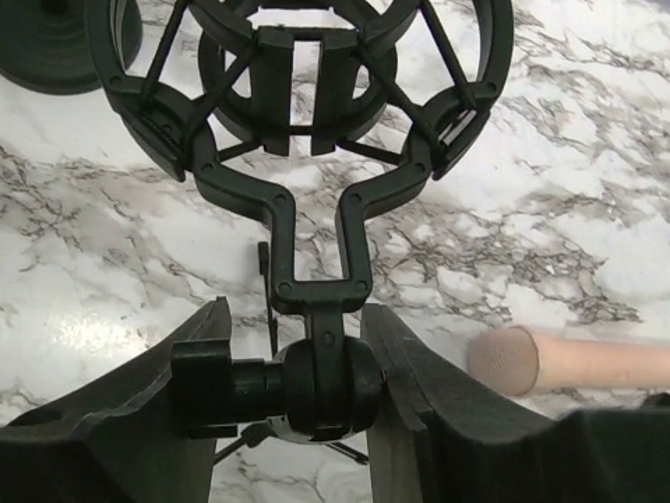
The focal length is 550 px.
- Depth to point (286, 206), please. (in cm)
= 12.9
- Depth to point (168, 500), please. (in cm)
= 8.2
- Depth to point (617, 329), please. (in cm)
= 44.6
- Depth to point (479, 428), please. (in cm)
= 6.7
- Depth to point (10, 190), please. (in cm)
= 34.6
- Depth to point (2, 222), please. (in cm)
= 34.0
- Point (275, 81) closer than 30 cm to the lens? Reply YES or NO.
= YES
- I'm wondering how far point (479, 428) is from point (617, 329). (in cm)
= 43.5
